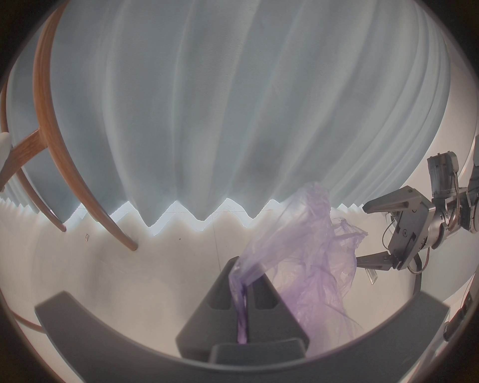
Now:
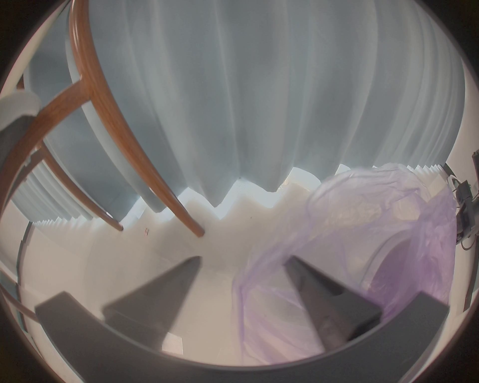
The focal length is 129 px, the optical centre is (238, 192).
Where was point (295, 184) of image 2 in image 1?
[227, 212]
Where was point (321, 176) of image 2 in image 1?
[250, 210]
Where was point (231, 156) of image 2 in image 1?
[168, 183]
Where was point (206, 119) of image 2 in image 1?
[145, 155]
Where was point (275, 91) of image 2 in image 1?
[206, 145]
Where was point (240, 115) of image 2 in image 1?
[179, 152]
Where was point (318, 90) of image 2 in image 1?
[257, 140]
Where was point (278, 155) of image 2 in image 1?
[205, 194]
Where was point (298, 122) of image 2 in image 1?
[232, 165]
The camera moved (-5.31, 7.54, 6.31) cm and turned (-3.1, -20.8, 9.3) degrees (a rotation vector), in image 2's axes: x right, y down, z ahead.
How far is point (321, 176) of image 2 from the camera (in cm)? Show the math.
Match in image 1: (250, 210)
Lens distortion: too large to triangulate
Estimated depth ≈ 38.7 cm
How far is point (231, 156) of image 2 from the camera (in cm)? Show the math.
Match in image 1: (168, 183)
Lens distortion: too large to triangulate
Estimated depth ≈ 35.0 cm
